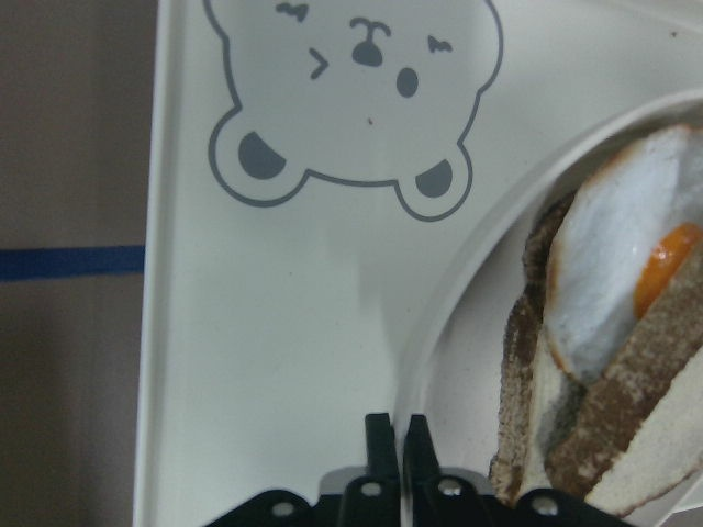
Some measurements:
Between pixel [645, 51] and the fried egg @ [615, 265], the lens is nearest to the fried egg @ [615, 265].
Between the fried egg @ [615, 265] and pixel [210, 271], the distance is 14 cm.
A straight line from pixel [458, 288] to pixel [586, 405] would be 6 cm long.
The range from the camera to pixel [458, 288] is 17 cm.
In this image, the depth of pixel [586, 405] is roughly 17 cm.
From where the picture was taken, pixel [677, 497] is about 22 cm away.
